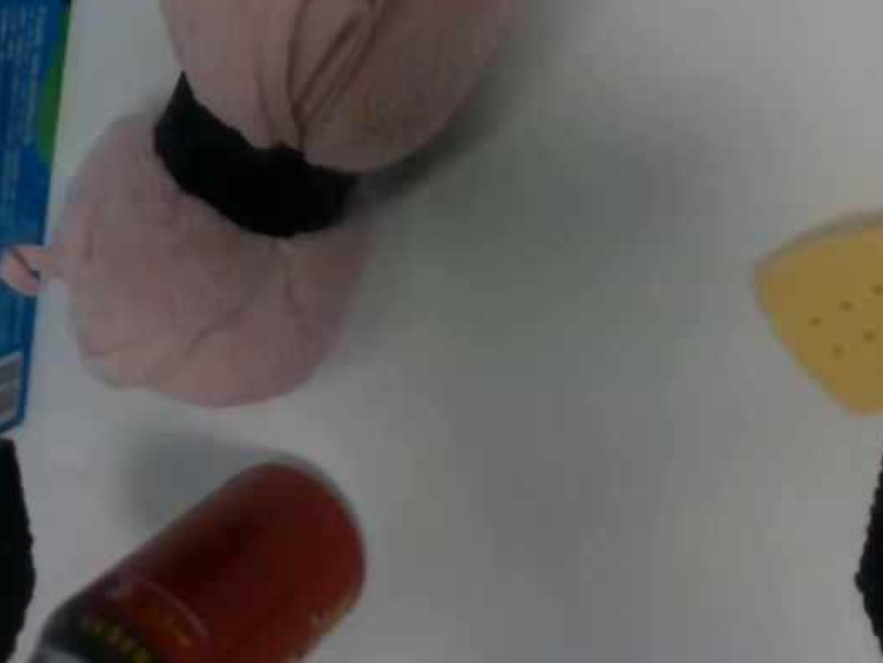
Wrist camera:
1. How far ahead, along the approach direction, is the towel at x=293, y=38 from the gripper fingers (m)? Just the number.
0.148
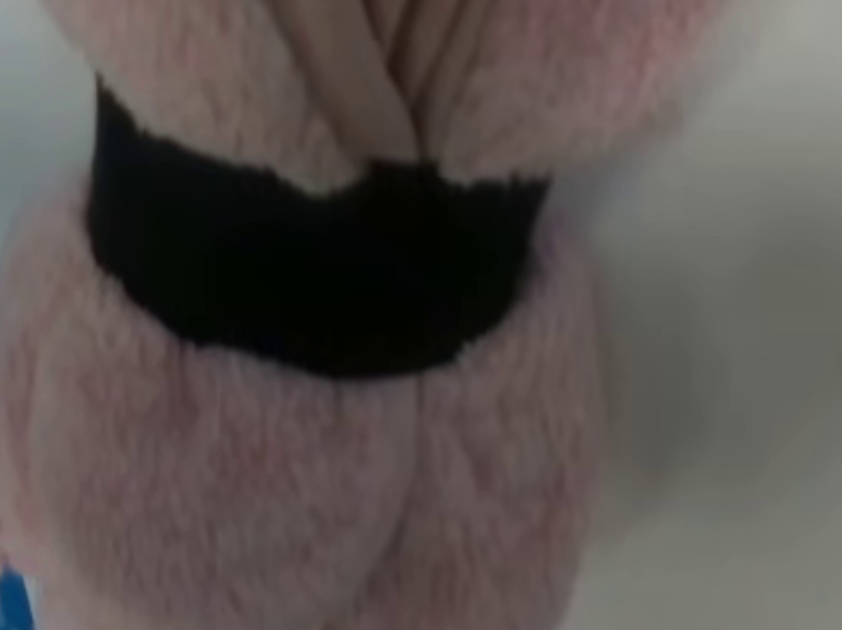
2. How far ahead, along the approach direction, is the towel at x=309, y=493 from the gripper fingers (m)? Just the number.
0.033
